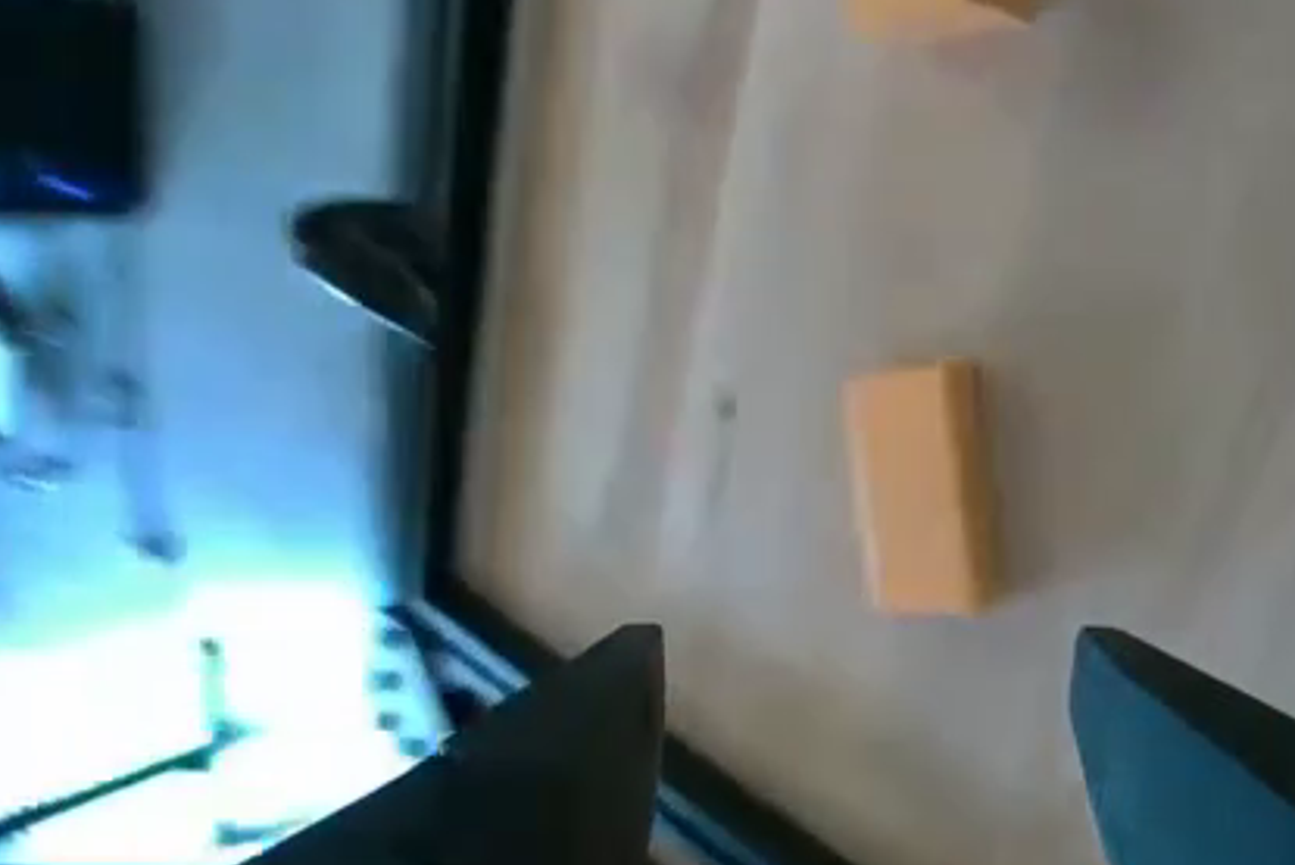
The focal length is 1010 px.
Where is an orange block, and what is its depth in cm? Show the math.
Position in the image: (915, 404)
Endpoints: (910, 371), (935, 613)
Size in the image = √((935 − 910)² + (613 − 371)²) = 243 px
Real size ≈ 6.0 cm
Distance from the camera = focal length × real size / size in the image = 1010 × 6.0 / 243 = 24.9 cm
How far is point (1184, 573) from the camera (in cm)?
22.5
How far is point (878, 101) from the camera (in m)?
0.245
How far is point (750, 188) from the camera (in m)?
0.274
